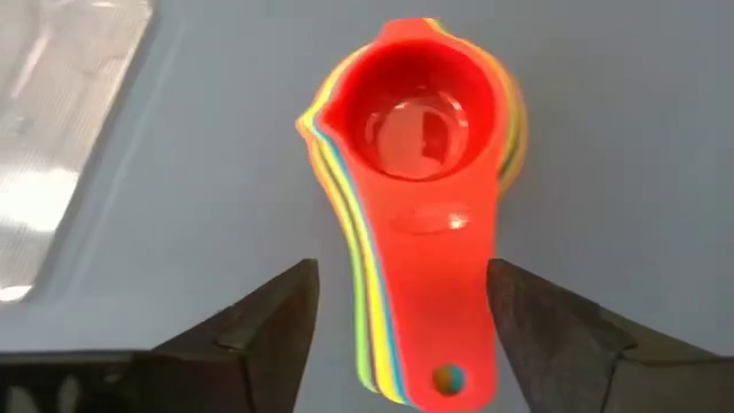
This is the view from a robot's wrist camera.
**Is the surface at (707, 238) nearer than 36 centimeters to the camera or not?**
yep

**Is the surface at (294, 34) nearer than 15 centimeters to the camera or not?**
nope

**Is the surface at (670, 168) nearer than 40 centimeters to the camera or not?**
yep

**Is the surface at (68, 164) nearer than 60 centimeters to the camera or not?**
yep

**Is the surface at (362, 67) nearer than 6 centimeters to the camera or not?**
nope

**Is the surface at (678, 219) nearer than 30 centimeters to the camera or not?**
yep

